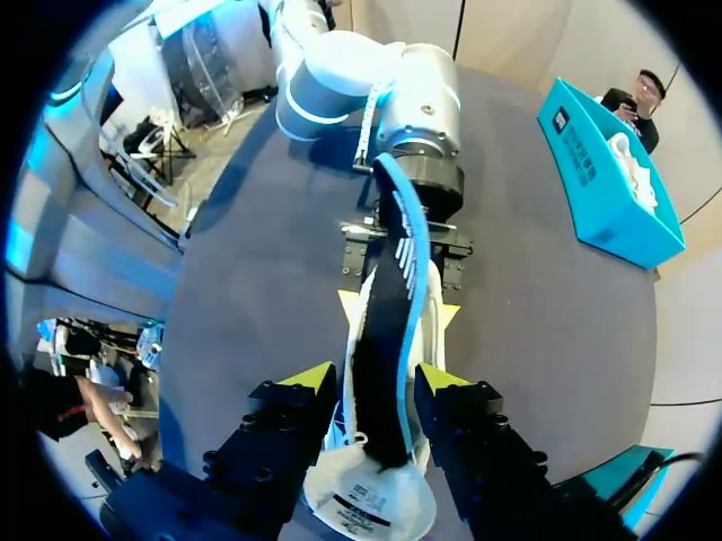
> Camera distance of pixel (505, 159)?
Approximately 33.9 centimetres.
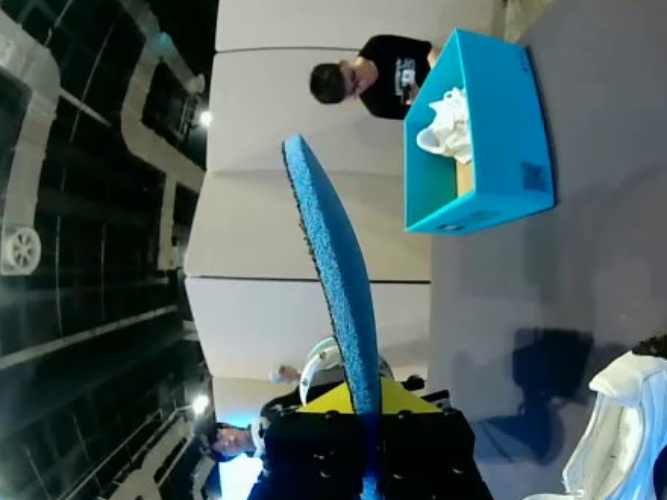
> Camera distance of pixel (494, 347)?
Approximately 54.4 centimetres.
